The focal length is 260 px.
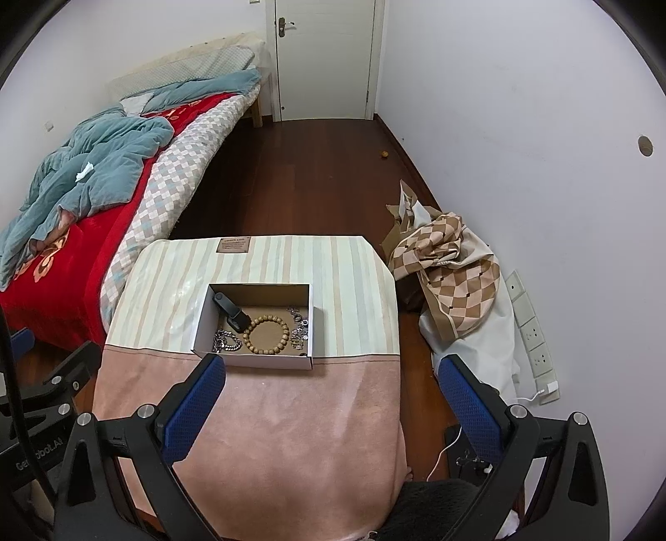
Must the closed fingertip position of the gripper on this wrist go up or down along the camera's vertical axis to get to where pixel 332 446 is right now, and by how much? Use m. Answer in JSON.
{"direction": "down", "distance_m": 0.207}

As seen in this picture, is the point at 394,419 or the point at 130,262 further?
the point at 130,262

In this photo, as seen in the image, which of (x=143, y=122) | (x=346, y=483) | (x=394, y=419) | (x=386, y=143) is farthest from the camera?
(x=386, y=143)

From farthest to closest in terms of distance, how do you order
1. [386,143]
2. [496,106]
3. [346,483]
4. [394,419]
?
[386,143] > [496,106] > [394,419] > [346,483]

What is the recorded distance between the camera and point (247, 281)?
0.487m

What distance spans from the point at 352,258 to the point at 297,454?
37.5cm

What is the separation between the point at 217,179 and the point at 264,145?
52.8 cm

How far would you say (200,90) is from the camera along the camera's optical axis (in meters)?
1.230

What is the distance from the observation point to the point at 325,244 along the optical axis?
0.541m

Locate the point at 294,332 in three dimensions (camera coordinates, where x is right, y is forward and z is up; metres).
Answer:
(-0.062, 0.427, -0.084)

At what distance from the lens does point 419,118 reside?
1.241m

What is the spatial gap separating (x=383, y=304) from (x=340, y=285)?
0.090 metres

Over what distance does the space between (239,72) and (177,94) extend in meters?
0.490

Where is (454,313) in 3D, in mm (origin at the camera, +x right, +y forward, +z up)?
(365, 699, -90)

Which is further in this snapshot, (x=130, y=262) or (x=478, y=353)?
(x=478, y=353)

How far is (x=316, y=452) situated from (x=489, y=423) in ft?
1.103

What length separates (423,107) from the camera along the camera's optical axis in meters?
1.163

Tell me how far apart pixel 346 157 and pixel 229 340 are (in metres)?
1.562

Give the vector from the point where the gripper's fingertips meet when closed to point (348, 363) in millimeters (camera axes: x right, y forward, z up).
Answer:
(26, 274, -95)

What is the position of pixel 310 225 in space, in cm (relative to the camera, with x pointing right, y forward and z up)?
(-10.1, 123.2, 27.8)

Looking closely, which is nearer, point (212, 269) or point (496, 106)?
point (212, 269)

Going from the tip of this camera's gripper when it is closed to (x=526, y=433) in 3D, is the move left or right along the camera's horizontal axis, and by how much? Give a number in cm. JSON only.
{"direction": "right", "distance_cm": 6.1}

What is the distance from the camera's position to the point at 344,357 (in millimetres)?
409

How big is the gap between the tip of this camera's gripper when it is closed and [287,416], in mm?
287

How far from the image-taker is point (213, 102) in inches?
44.13

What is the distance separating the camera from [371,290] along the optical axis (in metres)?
0.479

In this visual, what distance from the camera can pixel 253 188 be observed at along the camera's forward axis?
1396mm
